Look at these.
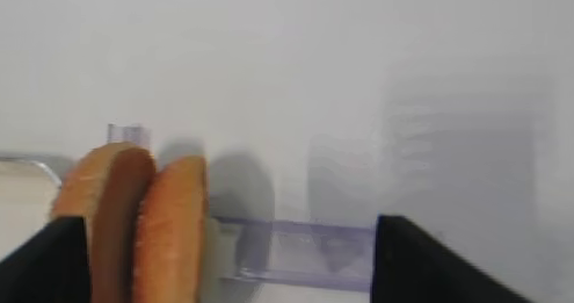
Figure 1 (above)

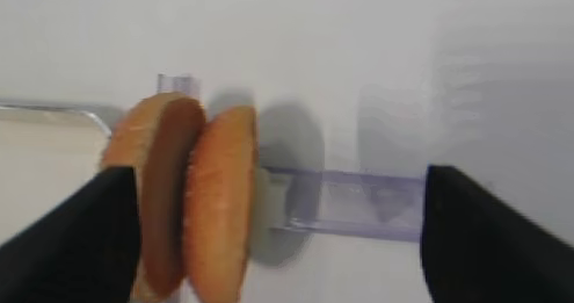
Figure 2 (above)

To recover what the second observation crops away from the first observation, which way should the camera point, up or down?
Up
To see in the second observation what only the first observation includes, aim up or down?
Up
